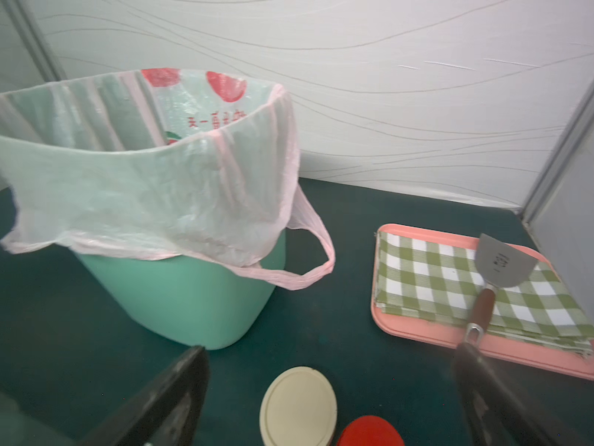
The z-distance from the camera to point x=526, y=411 is 5.8 cm.
The distance from point x=71, y=356 to point x=526, y=411 is 44.7 cm.
The estimated depth of point x=561, y=391 from the camera is 27.4 cm.
From the viewpoint of this photo, point x=481, y=365 is 7.5 cm away.
Of point x=289, y=175 and point x=71, y=356, the one sitting further away is point x=71, y=356.
Comparing how far point x=341, y=166 and point x=294, y=176 are from the camera, the nearer is point x=294, y=176.
